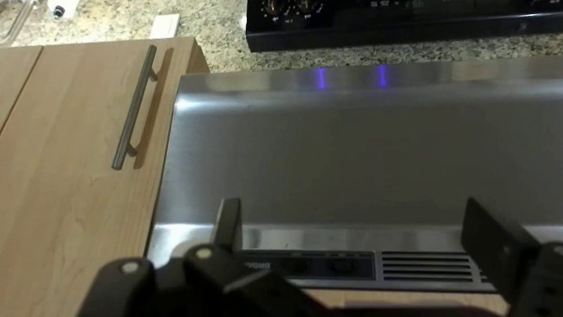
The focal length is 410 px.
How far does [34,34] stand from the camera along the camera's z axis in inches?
44.29

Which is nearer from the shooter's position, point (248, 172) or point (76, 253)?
point (248, 172)

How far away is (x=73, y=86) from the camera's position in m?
0.60

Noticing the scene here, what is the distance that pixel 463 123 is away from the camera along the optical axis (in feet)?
1.13

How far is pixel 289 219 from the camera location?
1.445ft

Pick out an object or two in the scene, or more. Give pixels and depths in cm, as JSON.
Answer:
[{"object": "black stove panel", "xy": [421, 4], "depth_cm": 92.5}]

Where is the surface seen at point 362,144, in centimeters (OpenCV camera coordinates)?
(7.2, -1.2, 36.9)

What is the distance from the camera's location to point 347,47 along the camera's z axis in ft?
3.17

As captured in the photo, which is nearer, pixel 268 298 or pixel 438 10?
pixel 268 298

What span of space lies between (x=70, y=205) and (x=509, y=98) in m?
0.48

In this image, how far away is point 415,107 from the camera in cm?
34.2

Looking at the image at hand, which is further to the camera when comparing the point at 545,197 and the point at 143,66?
the point at 143,66

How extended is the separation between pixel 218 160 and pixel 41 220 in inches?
10.17

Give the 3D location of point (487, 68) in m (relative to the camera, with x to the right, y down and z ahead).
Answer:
(0.166, -0.072, 0.337)

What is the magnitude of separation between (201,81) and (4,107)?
39.8cm

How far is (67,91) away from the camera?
0.60 meters

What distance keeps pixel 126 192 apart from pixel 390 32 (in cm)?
69.2

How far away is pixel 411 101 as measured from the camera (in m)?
0.34
